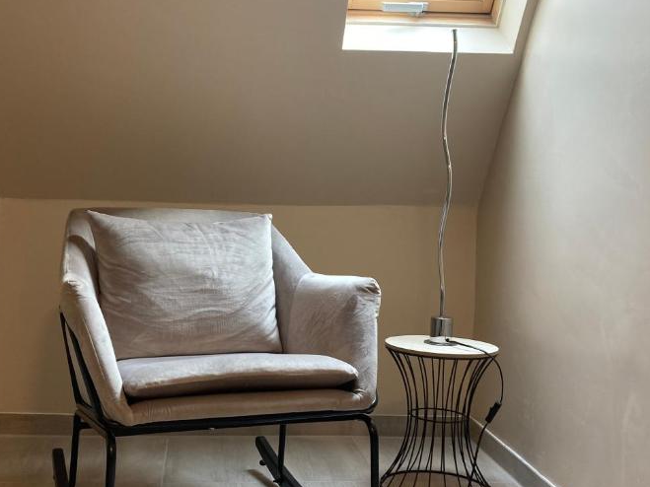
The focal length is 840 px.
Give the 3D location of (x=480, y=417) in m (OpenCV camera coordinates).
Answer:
(0.58, 0.65, 3.18)

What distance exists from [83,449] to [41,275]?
0.65m

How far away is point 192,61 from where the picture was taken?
8.87ft

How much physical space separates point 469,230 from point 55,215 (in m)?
1.57

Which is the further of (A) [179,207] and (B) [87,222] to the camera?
(A) [179,207]

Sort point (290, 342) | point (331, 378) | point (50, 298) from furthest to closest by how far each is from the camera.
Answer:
point (50, 298)
point (290, 342)
point (331, 378)

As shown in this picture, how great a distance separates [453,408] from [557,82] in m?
1.40

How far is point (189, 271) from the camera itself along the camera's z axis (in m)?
2.45

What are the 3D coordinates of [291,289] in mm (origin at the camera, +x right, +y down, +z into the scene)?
(-100, 136, 2508)

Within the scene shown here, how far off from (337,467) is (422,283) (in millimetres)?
832

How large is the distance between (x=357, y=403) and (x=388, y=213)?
1.31 metres

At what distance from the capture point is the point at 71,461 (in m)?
2.33

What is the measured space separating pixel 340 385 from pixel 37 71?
144 cm

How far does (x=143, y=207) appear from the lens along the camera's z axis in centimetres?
298

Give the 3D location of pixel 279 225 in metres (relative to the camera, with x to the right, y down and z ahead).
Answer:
(-0.17, -0.07, 3.21)

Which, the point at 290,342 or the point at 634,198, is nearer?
the point at 634,198

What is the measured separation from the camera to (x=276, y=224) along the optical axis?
3.21 metres

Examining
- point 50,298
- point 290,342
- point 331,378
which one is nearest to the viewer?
point 331,378

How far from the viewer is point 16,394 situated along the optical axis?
3.06m

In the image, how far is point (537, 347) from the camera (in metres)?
2.63

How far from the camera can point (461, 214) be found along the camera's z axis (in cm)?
329

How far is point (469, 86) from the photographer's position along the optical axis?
289 centimetres
